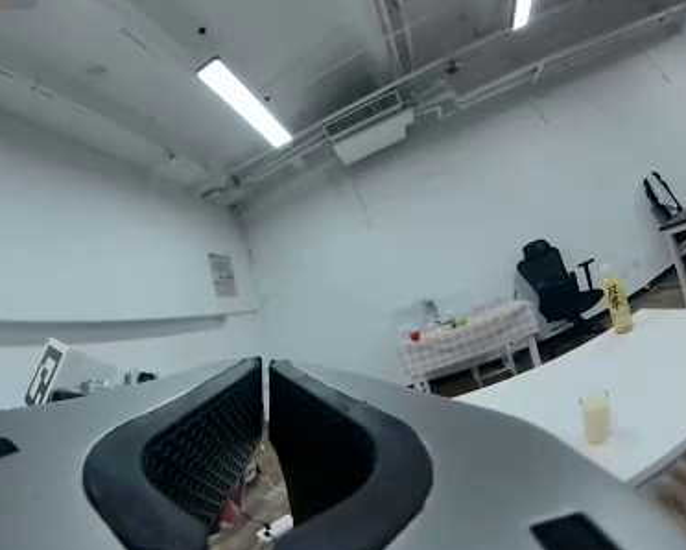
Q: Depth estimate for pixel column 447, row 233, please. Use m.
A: 3.175 m
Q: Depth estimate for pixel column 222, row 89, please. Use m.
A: 1.517 m
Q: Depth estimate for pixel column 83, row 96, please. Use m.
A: 1.210 m
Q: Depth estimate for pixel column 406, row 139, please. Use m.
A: 3.301 m
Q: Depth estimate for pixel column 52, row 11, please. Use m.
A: 0.608 m
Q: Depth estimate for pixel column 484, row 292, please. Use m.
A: 3.062 m
